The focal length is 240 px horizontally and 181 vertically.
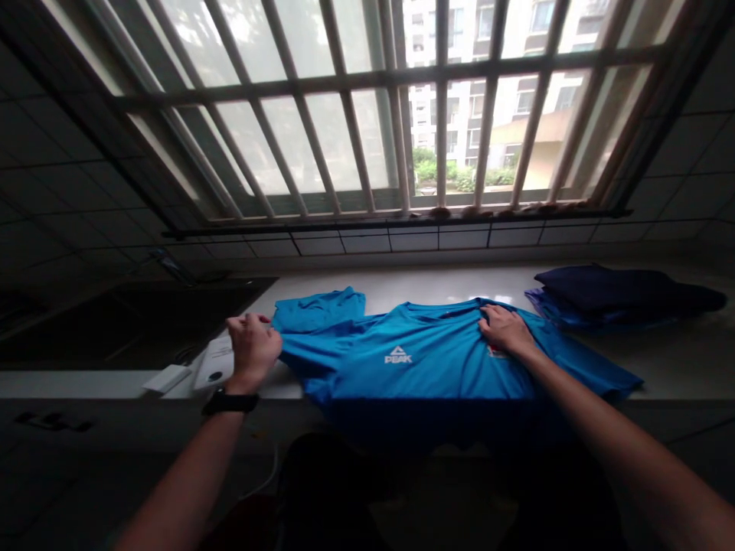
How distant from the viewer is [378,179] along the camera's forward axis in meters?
0.757

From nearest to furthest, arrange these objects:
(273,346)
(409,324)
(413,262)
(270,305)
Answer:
(273,346), (409,324), (270,305), (413,262)

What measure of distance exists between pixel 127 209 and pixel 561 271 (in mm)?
1157

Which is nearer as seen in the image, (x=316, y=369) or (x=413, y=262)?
(x=316, y=369)

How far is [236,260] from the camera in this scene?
34.54 inches

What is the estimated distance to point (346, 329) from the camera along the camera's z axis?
1.716 ft

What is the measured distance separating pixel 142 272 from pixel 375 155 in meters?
0.830

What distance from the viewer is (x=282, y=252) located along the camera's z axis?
0.841 meters

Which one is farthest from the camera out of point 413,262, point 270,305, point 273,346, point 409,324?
point 413,262

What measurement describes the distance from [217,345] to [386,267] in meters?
0.501

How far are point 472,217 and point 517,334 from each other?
433 millimetres

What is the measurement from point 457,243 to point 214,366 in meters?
0.687

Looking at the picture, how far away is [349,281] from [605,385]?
26.64 inches

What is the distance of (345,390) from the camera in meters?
0.398

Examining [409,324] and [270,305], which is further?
[270,305]

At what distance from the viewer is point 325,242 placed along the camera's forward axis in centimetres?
79.0

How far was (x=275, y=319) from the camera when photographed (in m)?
0.568

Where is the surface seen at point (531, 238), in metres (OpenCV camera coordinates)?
(0.487, -0.149, 0.653)

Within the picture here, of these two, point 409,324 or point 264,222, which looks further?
point 264,222

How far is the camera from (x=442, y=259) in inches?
29.28

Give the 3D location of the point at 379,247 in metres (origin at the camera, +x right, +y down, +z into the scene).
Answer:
(0.043, -0.117, 0.770)

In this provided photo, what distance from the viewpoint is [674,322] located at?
1.201 feet

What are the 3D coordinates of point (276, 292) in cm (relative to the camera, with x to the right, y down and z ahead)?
(-25.9, 6.8, 75.9)
